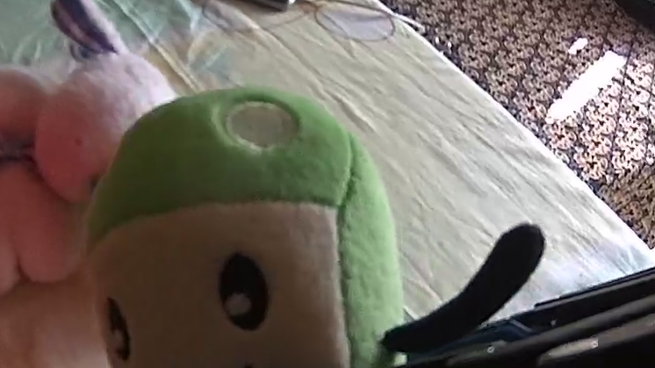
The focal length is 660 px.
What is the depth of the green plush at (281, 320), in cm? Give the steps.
Real size ≈ 5.9 cm
Opposite edges: (108, 352), (401, 299)
Apparent size = √((401 - 108)² + (352 - 299)²) = 298 px
Depth = focal length × real size / apparent size = 660 × 5.9 / 298 = 13.1 cm
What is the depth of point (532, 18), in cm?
87.3
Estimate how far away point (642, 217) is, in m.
0.794
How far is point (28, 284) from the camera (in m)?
0.304
